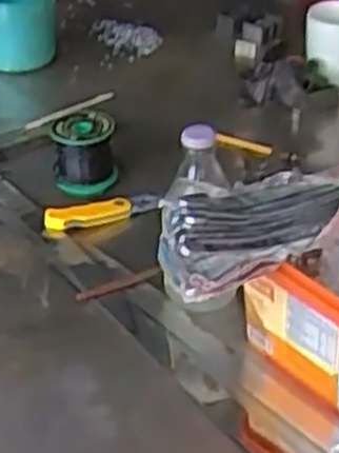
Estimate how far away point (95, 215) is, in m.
0.863
